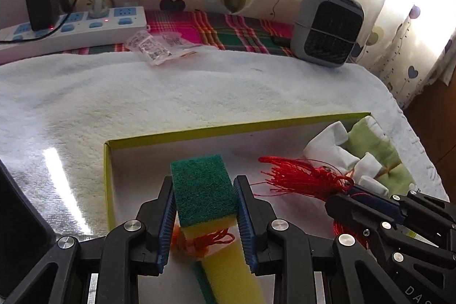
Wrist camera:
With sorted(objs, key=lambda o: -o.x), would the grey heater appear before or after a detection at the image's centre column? before
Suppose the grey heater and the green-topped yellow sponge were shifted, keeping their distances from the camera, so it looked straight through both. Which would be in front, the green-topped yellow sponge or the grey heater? the green-topped yellow sponge
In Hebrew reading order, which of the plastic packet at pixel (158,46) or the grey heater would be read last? the plastic packet
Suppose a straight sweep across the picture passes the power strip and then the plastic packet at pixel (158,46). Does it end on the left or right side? right
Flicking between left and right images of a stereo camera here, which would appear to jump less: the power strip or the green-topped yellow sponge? the power strip
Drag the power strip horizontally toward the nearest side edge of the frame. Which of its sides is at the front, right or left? left
